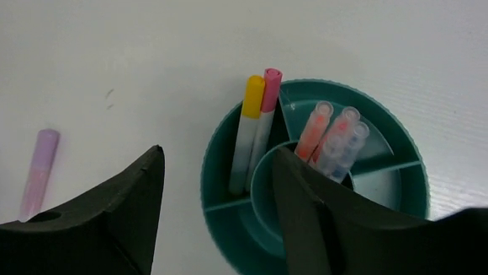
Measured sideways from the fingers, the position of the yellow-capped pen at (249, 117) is 21 millimetres to the right.
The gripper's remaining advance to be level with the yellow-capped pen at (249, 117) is 67 millimetres.
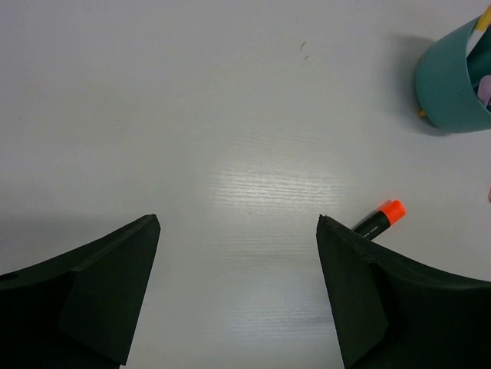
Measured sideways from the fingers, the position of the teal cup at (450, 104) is 280 millimetres to the right.
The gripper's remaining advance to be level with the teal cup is 254 millimetres.
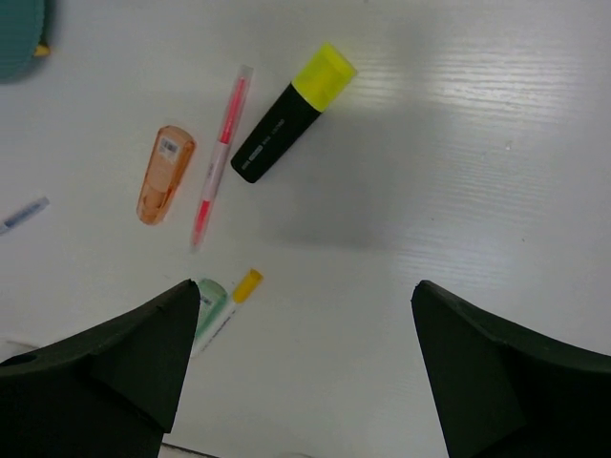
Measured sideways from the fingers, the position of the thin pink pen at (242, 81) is 43 millimetres to the left.
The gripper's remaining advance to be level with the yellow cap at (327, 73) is 140 millimetres.
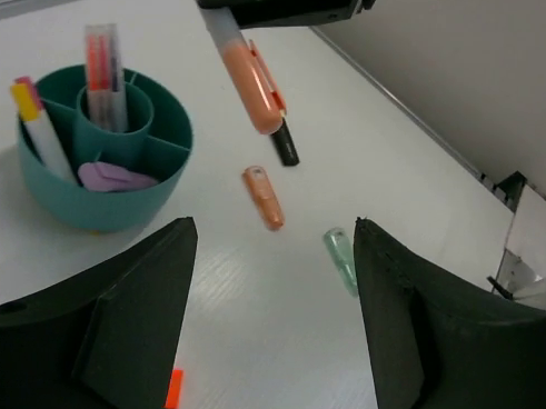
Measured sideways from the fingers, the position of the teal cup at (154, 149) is 120 millimetres to the left.
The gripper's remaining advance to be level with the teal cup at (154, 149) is 202 millimetres.
